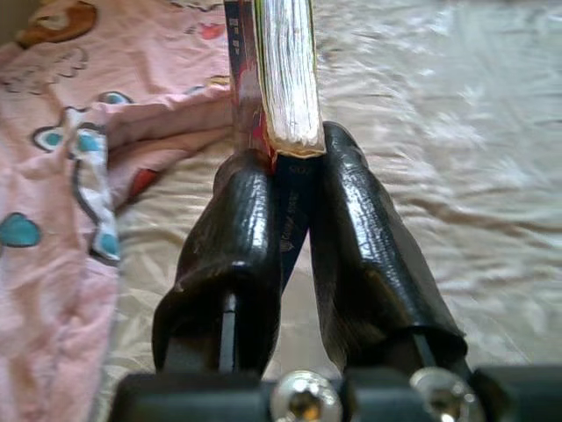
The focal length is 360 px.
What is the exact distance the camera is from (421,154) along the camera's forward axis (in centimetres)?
52.3

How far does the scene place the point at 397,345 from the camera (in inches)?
2.74

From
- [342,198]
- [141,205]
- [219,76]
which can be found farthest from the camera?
[219,76]

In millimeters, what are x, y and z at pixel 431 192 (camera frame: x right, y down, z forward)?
(209, -20, 478)

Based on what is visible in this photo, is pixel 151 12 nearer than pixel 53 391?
No

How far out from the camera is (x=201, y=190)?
49.4cm

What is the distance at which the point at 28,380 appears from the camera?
12.81 inches

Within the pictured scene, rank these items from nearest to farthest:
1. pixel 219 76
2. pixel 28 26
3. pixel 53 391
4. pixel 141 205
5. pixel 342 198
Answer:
pixel 342 198, pixel 53 391, pixel 141 205, pixel 219 76, pixel 28 26

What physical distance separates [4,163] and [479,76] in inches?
30.94

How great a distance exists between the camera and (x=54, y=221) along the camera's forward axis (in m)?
0.406

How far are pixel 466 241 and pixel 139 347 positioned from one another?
393 millimetres

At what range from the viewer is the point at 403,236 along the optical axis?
0.225ft

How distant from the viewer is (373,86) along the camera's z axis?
0.630 meters

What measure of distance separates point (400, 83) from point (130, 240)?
0.523 metres

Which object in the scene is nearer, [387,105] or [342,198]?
[342,198]

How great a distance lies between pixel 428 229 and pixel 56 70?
72.2 cm

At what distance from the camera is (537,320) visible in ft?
1.200

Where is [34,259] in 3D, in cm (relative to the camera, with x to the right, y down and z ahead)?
(-26.9, 5.8, 38.7)

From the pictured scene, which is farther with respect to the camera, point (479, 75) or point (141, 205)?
point (479, 75)

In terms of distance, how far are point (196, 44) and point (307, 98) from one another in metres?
0.728

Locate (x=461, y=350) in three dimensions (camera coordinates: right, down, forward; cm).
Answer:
(3.7, 2.9, 7.0)

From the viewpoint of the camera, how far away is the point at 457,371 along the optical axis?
0.220 ft

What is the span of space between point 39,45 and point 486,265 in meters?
0.933
